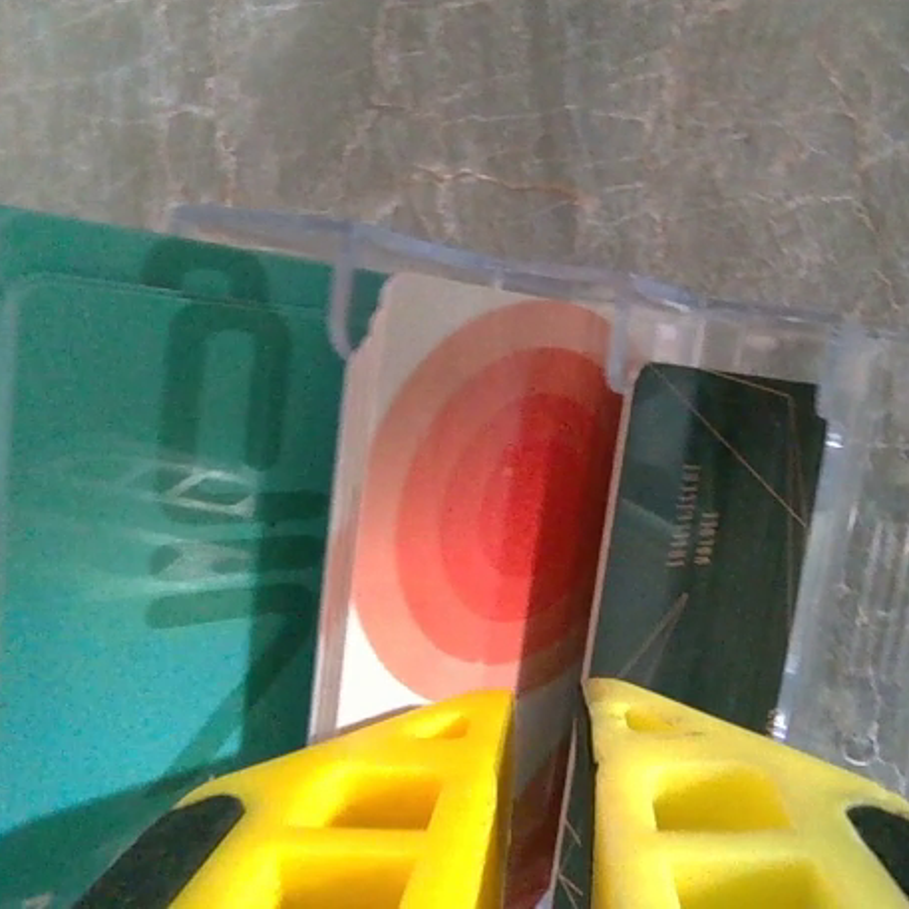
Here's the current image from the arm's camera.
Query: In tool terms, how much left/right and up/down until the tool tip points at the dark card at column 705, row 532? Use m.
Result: 0.024 right, 0.011 up
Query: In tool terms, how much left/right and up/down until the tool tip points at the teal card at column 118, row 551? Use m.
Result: 0.043 left, 0.026 up
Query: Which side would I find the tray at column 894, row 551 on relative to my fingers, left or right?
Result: right
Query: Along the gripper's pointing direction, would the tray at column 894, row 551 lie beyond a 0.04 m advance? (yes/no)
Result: yes
